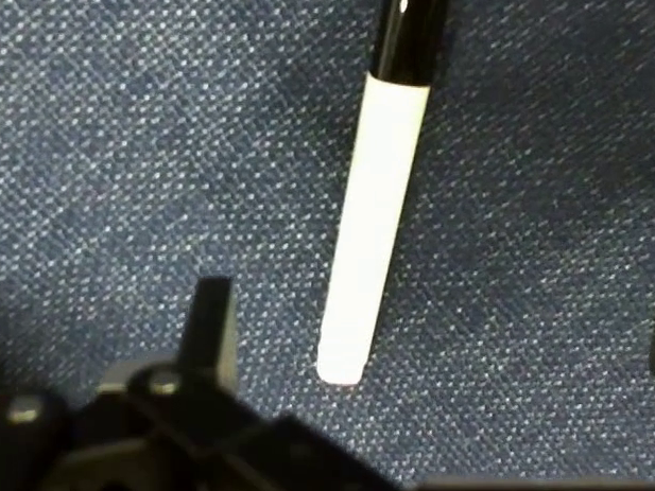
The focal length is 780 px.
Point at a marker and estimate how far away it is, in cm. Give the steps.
Position in the image: (400, 74)
Edge pixels: (351, 163), (409, 176)
Size in pixels = sqrt((409 - 351)**2 + (176 - 163)**2) = 59 px
Physical size ~ 1.6 cm
Depth = focal length * physical size / size in pixels = 780 * 1.6 / 59 = 21.2 cm
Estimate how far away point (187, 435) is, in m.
0.103
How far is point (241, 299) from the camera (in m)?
0.256
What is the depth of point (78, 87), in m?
0.223
